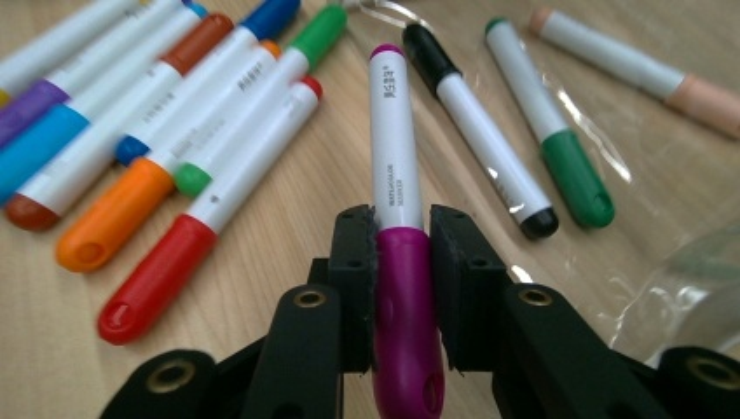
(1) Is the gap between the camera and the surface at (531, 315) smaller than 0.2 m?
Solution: yes
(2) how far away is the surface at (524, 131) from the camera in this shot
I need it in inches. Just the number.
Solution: 7.7
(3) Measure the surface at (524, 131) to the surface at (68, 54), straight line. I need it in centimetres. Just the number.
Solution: 22.8
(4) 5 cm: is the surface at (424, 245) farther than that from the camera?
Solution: yes
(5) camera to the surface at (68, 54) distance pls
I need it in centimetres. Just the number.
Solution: 18.1
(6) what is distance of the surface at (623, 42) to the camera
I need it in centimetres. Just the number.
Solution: 24.2
